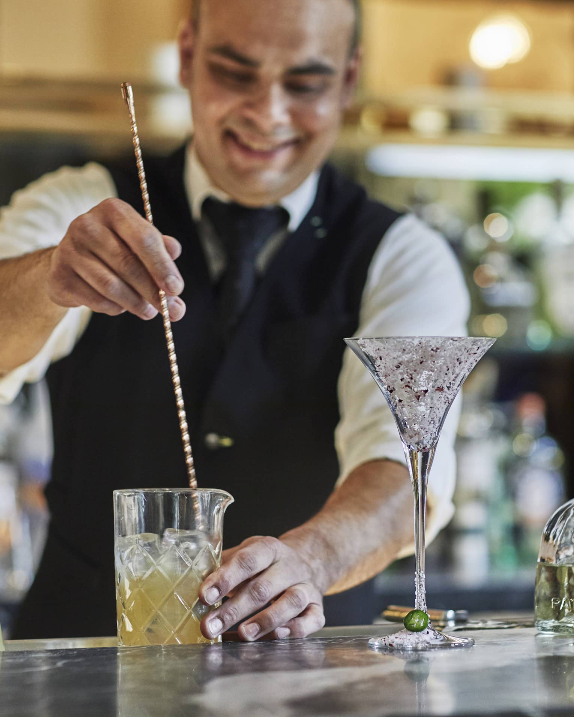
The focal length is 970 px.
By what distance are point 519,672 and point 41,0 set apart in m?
2.23

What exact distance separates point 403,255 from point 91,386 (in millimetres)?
588

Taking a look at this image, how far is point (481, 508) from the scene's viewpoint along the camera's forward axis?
2.67 m

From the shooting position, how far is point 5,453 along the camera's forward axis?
2.52 meters

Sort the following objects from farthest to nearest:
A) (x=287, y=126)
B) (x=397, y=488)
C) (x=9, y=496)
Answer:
(x=9, y=496), (x=287, y=126), (x=397, y=488)

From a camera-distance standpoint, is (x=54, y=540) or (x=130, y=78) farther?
(x=130, y=78)

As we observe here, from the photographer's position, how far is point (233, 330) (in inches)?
64.3

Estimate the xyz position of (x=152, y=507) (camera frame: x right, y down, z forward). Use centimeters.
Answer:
(-11, 13, 83)

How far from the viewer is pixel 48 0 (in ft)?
8.02

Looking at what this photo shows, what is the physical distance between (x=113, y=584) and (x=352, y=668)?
3.06 ft

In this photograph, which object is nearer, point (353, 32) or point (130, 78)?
point (353, 32)

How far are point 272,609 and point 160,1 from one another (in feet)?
6.50

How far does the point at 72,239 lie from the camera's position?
101 cm

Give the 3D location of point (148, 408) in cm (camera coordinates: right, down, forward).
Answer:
(-24, 9, 168)

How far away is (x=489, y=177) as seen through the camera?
2.92 m

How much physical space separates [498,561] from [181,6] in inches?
68.0

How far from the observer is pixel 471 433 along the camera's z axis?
270 cm

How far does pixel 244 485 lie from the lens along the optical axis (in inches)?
63.5

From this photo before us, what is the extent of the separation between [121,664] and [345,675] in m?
0.17

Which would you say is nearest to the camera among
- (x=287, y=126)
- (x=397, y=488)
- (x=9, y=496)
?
(x=397, y=488)

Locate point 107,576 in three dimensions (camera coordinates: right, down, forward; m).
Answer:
(-0.30, 0.36, 1.59)

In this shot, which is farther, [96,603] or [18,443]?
[18,443]

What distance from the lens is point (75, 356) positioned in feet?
5.57
